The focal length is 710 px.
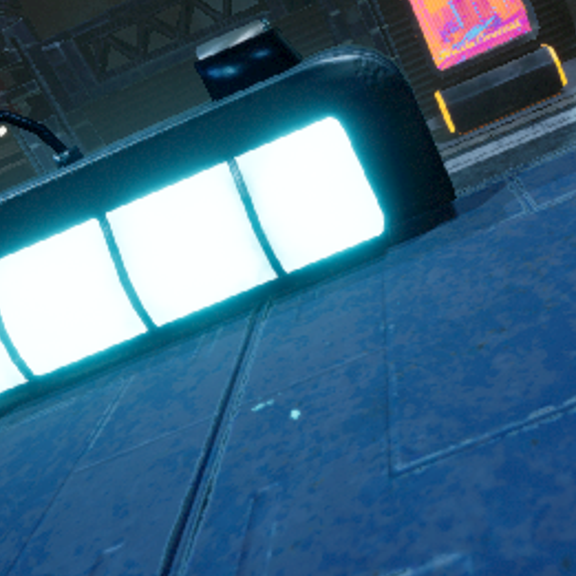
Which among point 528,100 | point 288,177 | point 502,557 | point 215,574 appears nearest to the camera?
point 502,557

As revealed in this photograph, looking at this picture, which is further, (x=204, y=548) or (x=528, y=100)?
(x=528, y=100)

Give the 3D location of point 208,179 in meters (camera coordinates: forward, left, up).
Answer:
(1.46, 0.15, 0.23)

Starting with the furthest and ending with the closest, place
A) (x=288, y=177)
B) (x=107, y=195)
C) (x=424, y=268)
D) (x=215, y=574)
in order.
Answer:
(x=107, y=195) > (x=288, y=177) > (x=424, y=268) > (x=215, y=574)

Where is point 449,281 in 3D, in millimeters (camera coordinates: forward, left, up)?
(1213, -286, 14)

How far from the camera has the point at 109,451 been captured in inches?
50.6

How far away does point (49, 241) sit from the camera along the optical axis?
157cm

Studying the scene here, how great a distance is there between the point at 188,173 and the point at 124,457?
0.56 m

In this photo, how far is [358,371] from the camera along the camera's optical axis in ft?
3.60

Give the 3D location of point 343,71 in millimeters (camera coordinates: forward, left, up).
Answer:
(1346, -111, 426)

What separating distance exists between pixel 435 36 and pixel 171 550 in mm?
11406

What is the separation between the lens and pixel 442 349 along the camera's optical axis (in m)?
1.03

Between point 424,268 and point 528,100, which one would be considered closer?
point 424,268

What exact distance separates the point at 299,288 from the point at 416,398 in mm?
618

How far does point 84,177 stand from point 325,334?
1.99 ft

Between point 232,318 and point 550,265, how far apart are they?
2.36 ft

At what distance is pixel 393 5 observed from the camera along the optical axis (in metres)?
11.0

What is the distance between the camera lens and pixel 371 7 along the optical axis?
9.02m

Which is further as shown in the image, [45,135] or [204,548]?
[45,135]

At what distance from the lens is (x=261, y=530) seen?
886 millimetres

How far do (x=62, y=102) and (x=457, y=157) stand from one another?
18.3 ft

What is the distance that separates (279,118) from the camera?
4.60 feet

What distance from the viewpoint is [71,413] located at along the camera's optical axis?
152cm
